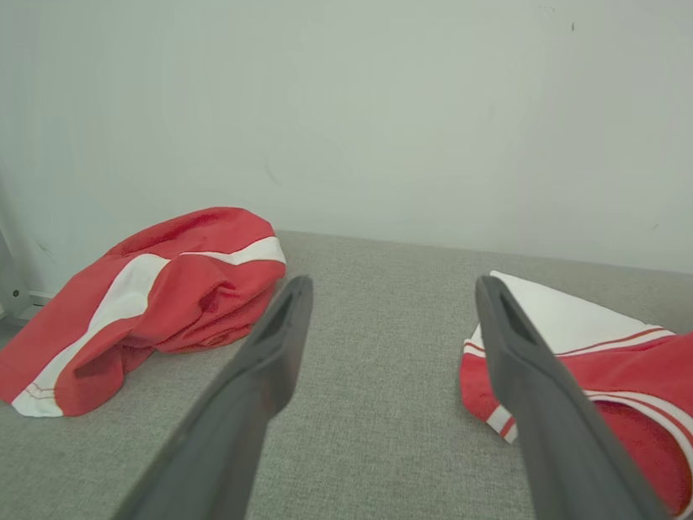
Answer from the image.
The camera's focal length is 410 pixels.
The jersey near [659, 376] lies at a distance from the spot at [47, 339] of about 14.4 in.
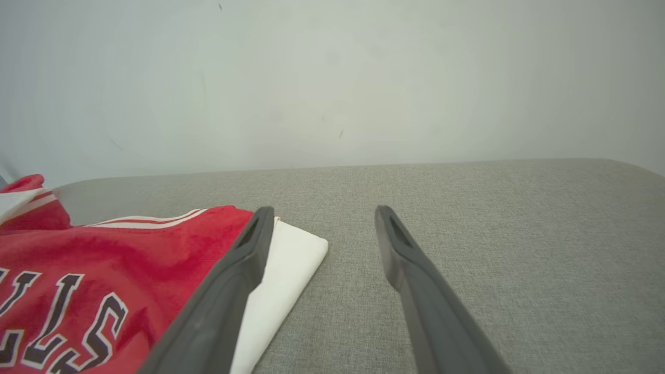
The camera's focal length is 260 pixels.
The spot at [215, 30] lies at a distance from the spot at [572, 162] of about 22.6 in.
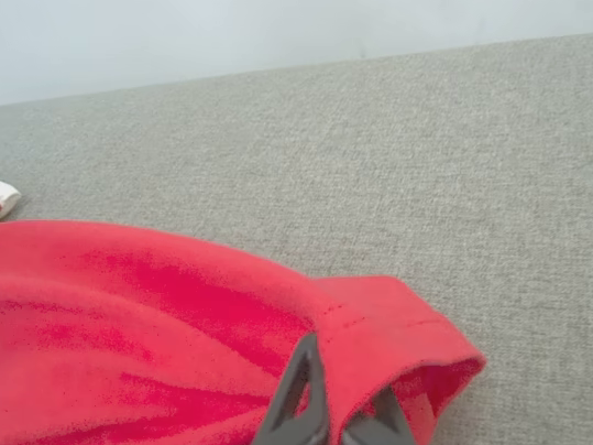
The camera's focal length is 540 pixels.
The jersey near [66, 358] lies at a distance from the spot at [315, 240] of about 3.8 in.
